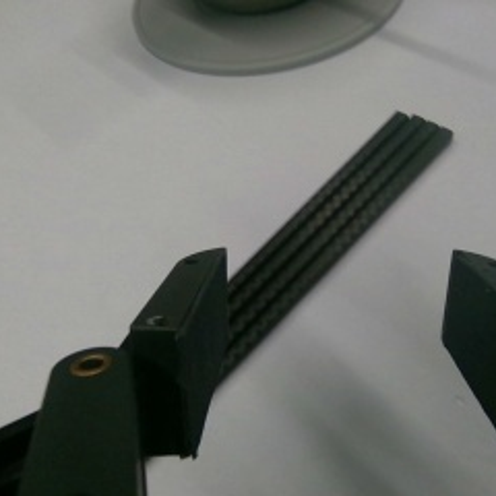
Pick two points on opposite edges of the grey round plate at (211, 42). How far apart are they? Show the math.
Actual span ≈ 12.1 cm
Opposite edges: (141, 37), (362, 37)
Apparent span = 362 - 141 = 221 px
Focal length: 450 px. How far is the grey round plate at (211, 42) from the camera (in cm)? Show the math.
Depth = focal length × actual span / apparent span = 450 × 12.1 / 221 = 24.6 cm
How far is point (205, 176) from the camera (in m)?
0.190
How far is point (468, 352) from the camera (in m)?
0.090
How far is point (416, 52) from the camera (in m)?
0.217
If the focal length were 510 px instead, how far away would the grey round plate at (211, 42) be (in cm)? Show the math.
Depth = focal length × actual span / apparent span = 510 × 12.1 / 221 = 27.9 cm
